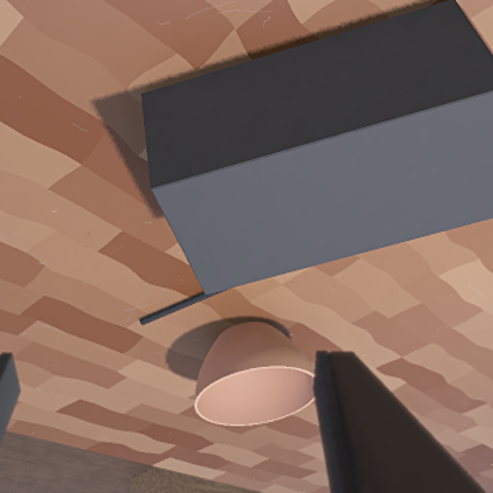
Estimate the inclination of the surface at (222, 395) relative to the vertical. 22 deg
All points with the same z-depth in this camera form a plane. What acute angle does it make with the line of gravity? 38 deg
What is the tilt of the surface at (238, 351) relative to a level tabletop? 70 deg
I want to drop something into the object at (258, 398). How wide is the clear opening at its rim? 11.0 centimeters
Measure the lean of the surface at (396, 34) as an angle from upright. 0 deg
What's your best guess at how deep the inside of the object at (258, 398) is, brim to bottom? 5.7 centimeters
